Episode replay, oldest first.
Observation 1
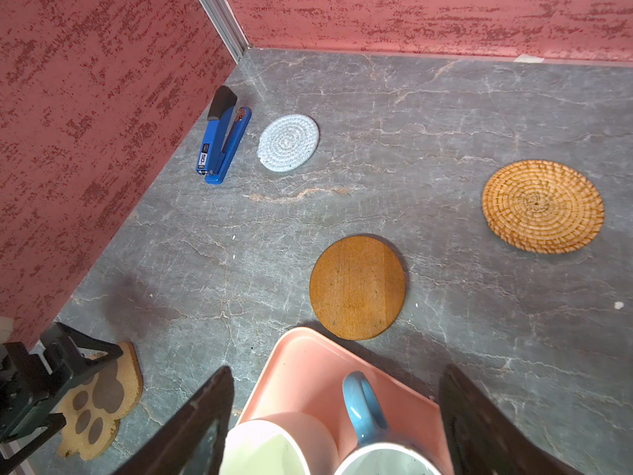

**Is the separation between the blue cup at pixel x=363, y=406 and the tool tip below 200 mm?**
yes

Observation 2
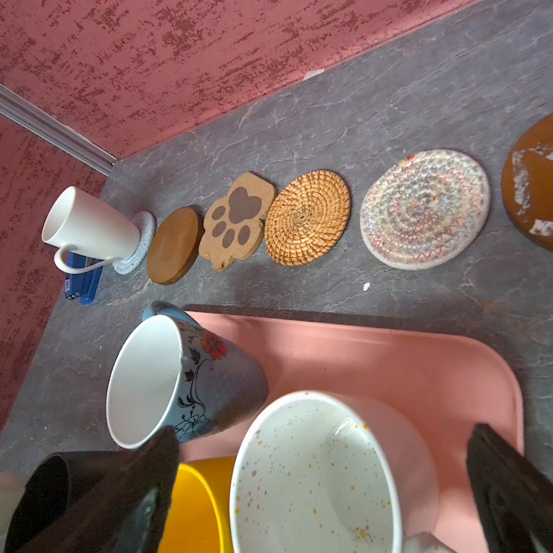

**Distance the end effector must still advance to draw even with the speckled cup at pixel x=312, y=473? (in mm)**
69 mm

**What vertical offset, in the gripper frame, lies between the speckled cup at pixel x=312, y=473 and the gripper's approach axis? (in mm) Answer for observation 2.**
down 126 mm

